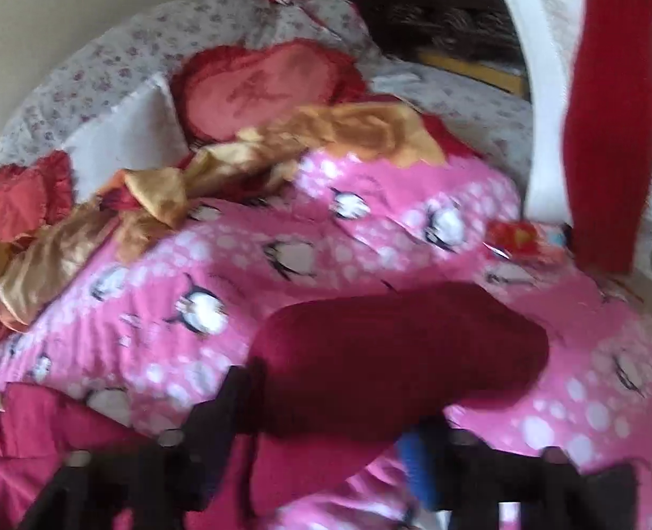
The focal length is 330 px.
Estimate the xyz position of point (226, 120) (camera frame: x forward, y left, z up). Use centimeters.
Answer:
(62.3, 20.4, 30.8)

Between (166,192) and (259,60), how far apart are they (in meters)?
0.515

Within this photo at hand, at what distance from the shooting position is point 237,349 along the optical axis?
21.0 centimetres

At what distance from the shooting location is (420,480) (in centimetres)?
6.9

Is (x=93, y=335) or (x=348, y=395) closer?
(x=348, y=395)

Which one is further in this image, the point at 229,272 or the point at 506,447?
the point at 229,272

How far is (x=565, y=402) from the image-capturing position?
15.3 cm

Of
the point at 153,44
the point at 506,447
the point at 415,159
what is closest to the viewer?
the point at 506,447

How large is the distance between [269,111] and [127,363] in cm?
54.9

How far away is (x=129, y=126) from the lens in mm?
573

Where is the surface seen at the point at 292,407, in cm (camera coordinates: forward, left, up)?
(9.3, 1.0, -4.3)

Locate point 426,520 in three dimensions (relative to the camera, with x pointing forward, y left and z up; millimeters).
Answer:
(142, -61, -147)

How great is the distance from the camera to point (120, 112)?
57.8cm

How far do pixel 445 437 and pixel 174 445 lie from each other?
0.233 ft

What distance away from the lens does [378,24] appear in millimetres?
830

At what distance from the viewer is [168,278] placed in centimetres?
24.6

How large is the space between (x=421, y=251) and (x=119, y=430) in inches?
11.93

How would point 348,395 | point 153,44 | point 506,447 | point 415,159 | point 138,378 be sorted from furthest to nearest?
point 153,44 → point 415,159 → point 138,378 → point 506,447 → point 348,395

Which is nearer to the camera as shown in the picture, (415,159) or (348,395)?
(348,395)

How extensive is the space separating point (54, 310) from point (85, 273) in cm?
5.7

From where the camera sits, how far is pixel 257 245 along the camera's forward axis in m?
0.291

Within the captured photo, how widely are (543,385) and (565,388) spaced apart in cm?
1.7

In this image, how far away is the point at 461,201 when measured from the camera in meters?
0.323
